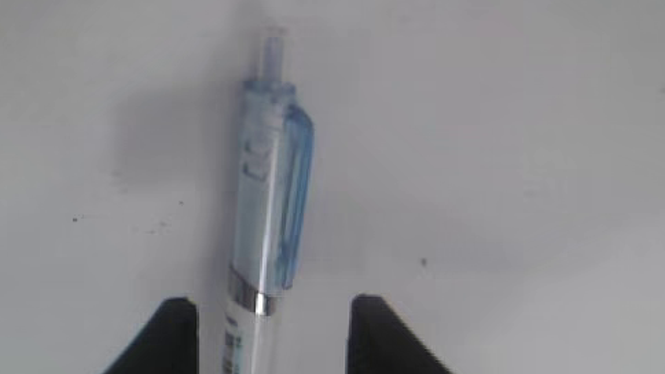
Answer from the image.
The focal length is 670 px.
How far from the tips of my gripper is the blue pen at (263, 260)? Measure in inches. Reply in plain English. Straight-line range from the fingertips to the blue pen at (263, 260): 1.2 inches.
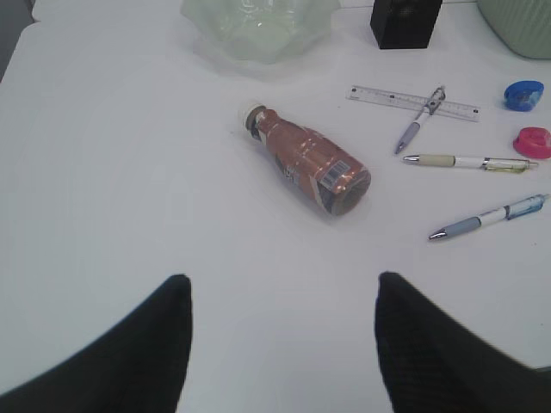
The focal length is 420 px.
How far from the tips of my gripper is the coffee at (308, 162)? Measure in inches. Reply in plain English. Straight-line range from the fingertips to the coffee at (308, 162): 11.7 inches.
